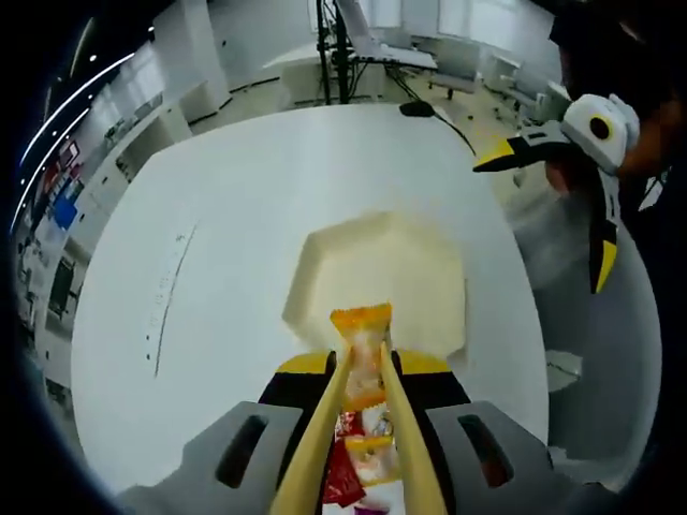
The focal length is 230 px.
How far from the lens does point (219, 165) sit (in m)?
0.452

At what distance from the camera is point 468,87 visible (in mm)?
1684

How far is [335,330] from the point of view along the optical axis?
0.814 ft

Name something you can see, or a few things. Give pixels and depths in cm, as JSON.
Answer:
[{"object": "hexagonal container", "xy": [429, 267], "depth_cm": 28.4}]

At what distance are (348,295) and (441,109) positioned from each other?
0.617 metres

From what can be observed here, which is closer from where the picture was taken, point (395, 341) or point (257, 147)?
point (395, 341)

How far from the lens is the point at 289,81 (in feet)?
5.319

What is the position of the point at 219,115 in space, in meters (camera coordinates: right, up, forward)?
(-2.246, 2.204, 2.570)

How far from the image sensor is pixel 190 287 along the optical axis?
0.285 m

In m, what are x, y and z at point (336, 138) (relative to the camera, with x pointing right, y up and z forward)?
(-0.055, 0.259, 0.461)

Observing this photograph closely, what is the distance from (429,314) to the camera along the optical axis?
0.252m

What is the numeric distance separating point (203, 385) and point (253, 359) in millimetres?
95

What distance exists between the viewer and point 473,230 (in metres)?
0.318

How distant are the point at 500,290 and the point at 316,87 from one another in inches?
89.47

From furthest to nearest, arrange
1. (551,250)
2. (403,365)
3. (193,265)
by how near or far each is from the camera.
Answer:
1. (193,265)
2. (551,250)
3. (403,365)

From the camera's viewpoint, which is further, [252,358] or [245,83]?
[245,83]

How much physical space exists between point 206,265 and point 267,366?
19.6 centimetres

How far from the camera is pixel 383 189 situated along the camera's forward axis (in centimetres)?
36.8
